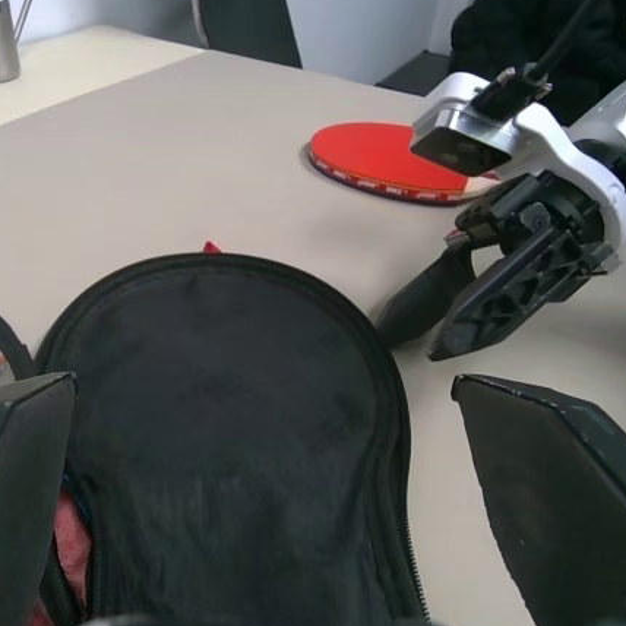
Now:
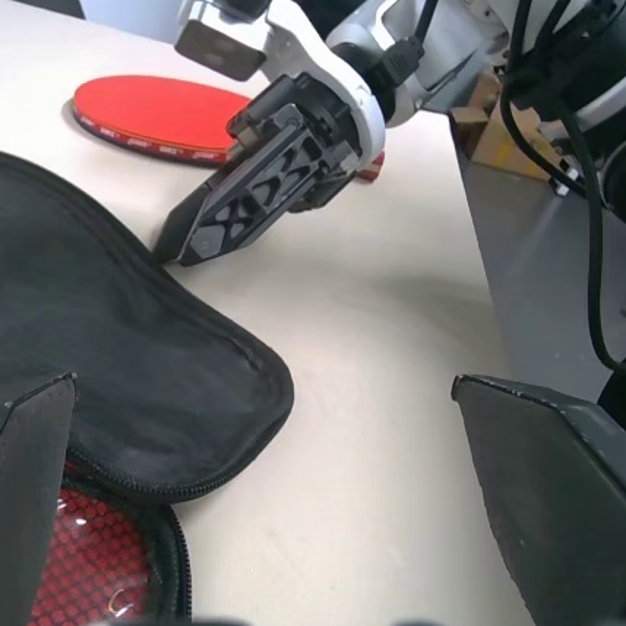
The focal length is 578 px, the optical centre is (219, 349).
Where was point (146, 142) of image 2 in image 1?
[374, 183]
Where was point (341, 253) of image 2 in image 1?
[576, 296]
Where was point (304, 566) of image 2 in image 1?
hidden
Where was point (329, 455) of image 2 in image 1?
hidden
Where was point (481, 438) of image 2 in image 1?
on the gripper
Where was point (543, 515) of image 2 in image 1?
on the gripper
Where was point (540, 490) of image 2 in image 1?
on the gripper
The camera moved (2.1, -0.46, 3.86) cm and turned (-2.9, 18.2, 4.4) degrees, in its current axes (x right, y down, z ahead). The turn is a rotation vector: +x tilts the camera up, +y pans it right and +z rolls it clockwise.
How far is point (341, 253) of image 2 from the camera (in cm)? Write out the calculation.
Same point in image 1: (576, 296)
Lens distortion: too large to triangulate
Depth by eye ≈ 38.2 cm
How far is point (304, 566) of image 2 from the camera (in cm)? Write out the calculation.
Same point in image 1: hidden, so can't triangulate
Depth by eye ≈ 20.8 cm
